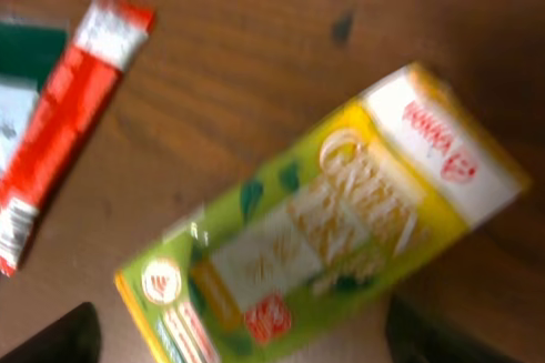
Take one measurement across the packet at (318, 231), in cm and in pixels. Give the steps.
True size: about 13.1 cm
Edge pixels: (152, 351), (472, 120)
Size in the image = sqrt((472 - 152)^2 + (351 - 120)^2) = 395 px
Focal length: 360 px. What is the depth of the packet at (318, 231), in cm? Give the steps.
Distance = focal length * true size / size in the image = 360 * 13.1 / 395 = 11.9 cm
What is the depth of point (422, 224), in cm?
11.1
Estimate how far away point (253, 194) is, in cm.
12.9
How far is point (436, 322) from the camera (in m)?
0.074
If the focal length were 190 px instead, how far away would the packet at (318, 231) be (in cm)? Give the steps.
Distance = focal length * true size / size in the image = 190 * 13.1 / 395 = 6.3 cm
